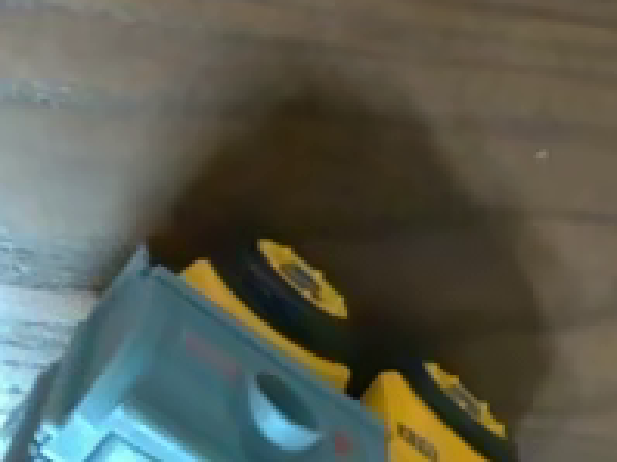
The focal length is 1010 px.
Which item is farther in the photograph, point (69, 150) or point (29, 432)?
point (69, 150)

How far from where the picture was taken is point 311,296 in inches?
7.55

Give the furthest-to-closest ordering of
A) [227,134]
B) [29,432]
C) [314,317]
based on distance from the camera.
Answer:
[227,134]
[314,317]
[29,432]

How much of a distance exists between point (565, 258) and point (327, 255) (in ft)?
0.174

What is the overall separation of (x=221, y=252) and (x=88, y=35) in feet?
0.170

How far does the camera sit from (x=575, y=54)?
20.8 centimetres

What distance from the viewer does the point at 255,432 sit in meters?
0.153

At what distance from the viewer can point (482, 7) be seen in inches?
8.01

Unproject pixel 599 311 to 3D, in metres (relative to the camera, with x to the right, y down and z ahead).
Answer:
(0.066, 0.018, 0.226)

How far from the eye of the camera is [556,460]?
0.235m

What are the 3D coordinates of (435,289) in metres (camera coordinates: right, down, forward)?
(0.028, 0.013, 0.220)

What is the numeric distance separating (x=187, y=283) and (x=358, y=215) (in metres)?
0.057

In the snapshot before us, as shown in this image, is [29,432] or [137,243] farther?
[137,243]

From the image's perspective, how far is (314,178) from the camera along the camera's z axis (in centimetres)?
21.0

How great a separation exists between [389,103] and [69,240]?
0.235 ft

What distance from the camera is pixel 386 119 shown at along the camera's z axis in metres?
0.208

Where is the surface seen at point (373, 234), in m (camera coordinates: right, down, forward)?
(0.014, 0.000, 0.215)

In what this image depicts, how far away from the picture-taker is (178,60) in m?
0.200

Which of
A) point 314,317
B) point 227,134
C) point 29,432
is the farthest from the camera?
point 227,134

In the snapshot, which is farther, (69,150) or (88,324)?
(69,150)

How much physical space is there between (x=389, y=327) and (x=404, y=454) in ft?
0.157

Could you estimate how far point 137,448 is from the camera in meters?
0.146

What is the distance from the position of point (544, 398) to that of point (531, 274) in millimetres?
30
